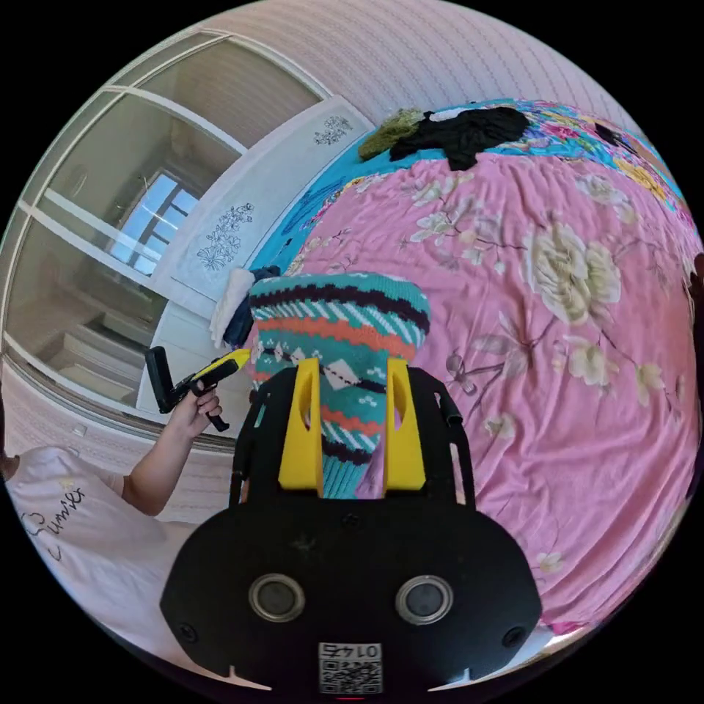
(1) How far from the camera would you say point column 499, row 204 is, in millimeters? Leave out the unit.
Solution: 263
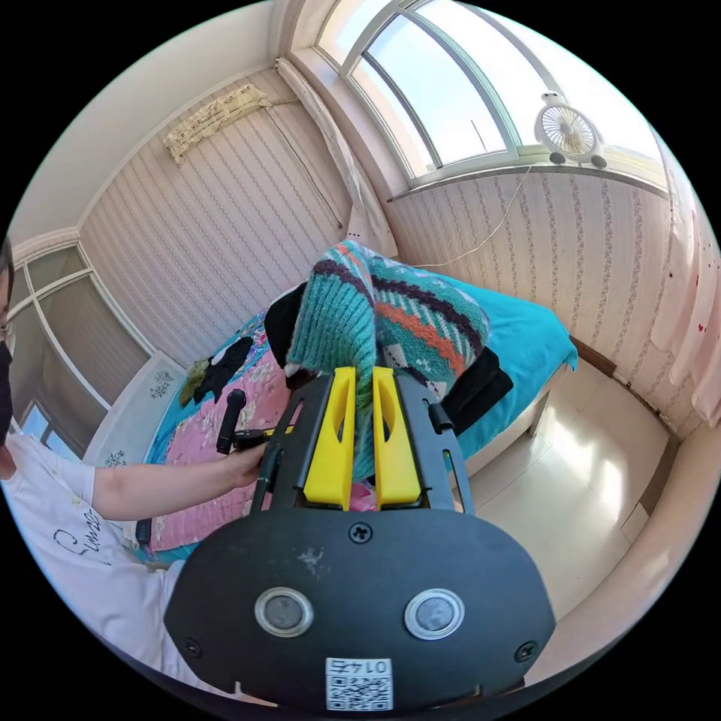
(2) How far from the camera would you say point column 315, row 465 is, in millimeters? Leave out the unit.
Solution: 68
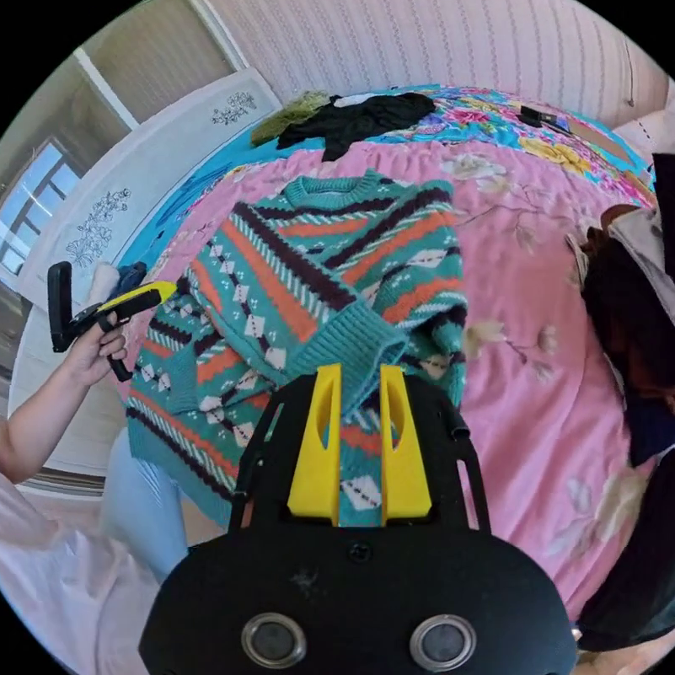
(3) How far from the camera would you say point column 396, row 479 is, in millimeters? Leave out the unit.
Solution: 61
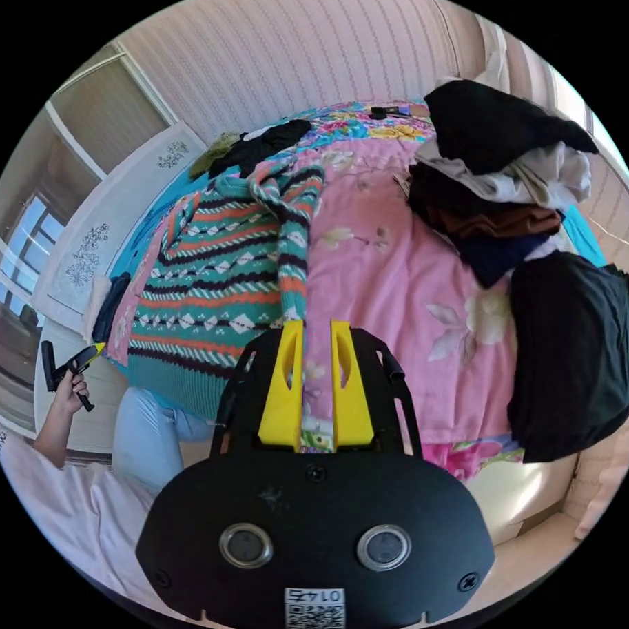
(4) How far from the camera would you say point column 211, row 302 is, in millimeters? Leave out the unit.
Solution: 370
